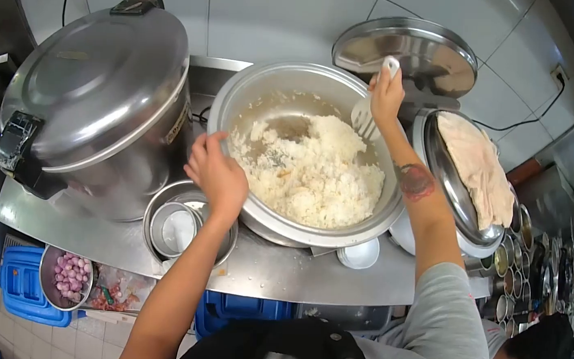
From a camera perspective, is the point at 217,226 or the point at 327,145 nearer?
the point at 217,226

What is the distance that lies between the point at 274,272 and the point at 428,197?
41.1cm

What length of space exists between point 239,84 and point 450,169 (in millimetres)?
498

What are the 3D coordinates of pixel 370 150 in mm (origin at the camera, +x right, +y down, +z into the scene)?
(216, -77, 622)

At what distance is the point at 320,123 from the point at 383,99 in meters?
0.21

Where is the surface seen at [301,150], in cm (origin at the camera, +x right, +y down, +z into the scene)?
(3.5, -6.9, 59.0)

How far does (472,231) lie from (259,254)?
0.54 m

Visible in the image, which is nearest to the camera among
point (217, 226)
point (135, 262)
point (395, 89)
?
point (217, 226)

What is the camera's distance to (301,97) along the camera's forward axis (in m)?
0.65

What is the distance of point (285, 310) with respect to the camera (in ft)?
2.67

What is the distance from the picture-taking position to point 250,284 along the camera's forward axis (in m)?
0.57

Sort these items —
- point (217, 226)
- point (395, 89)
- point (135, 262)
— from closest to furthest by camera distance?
point (217, 226) → point (395, 89) → point (135, 262)

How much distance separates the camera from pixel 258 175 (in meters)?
0.55

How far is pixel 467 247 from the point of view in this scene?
0.47 m

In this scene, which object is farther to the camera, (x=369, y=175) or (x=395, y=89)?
(x=369, y=175)

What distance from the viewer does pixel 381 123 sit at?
447 millimetres

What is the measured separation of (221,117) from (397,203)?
383mm

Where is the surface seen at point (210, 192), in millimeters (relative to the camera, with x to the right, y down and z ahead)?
(-112, 19, 360)

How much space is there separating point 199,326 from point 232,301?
15.2 centimetres

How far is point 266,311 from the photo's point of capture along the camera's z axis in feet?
2.66

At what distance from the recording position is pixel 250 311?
79.6 centimetres

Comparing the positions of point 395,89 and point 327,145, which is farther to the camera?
point 327,145

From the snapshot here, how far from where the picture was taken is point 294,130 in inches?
26.02
